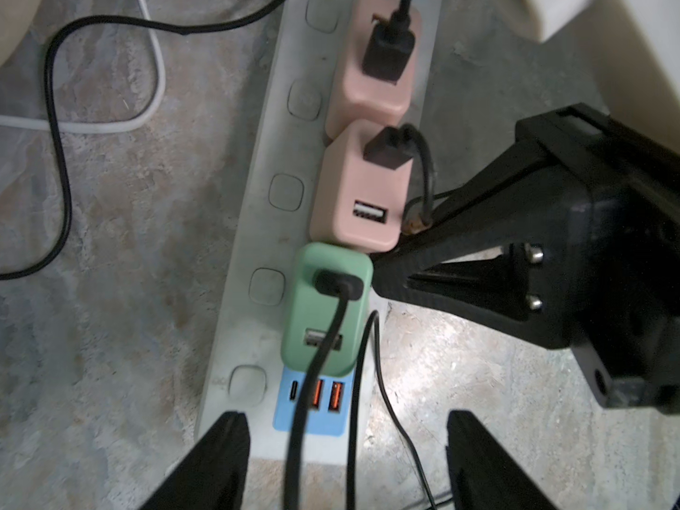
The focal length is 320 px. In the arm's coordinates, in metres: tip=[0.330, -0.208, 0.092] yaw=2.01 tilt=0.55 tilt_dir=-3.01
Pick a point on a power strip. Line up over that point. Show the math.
Power strip: pixel (239, 342)
Where the gripper would land: (320, 350)
Offset right in the picture ≈ -0.040 m
Offset up in the picture ≈ 0.012 m
Picture right, in the arm's axes = (cos(yaw), sin(yaw)) = (cos(2.01), sin(2.01)) = (-0.425, 0.905)
Picture up, in the arm's axes = (-sin(yaw), cos(yaw)) = (-0.905, -0.425)
Move = offset right · picture right + offset up · picture up = -0.040 · (-0.425, 0.905) + 0.012 · (-0.905, -0.425) = (0.006, -0.041) m
New position = tip + move = (0.330, -0.208) + (0.006, -0.041) = (0.336, -0.249) m
Distance to move = √(0.006² + (-0.041)²) = 0.041 m
Lined up before moving (within 0.02 m)? 0.041 ≥ 0.02, so no
